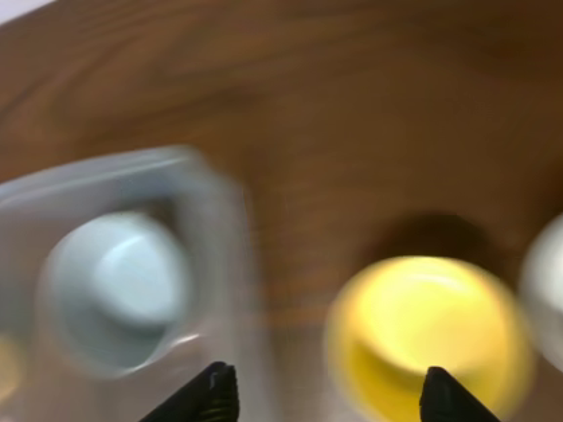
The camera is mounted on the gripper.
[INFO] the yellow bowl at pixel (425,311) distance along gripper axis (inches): 8.0
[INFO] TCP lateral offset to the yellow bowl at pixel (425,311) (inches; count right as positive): 2.9
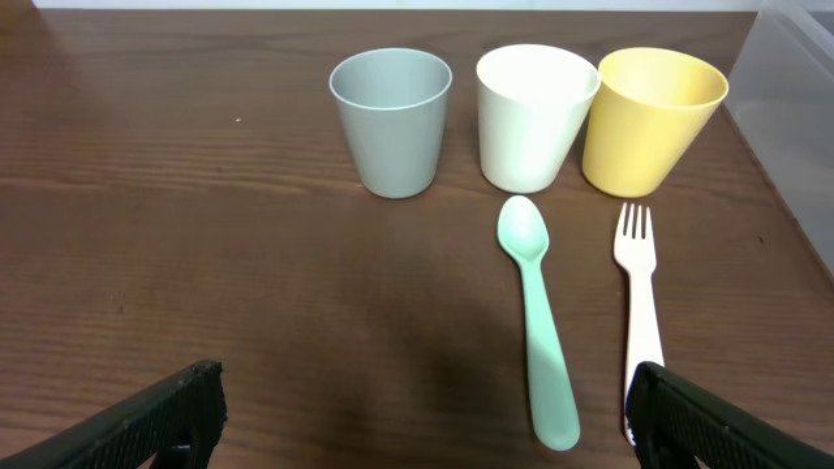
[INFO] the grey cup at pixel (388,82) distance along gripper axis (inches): 9.7
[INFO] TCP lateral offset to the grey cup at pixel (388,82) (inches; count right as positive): -0.9
